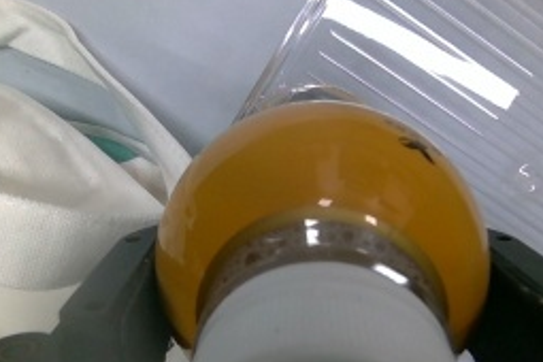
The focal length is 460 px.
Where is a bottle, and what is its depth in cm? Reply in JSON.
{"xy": [316, 196], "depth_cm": 7.3}
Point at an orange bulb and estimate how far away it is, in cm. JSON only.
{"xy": [322, 160], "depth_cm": 7.5}
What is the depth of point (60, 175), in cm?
16.0
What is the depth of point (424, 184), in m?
0.077
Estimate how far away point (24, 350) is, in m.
0.068
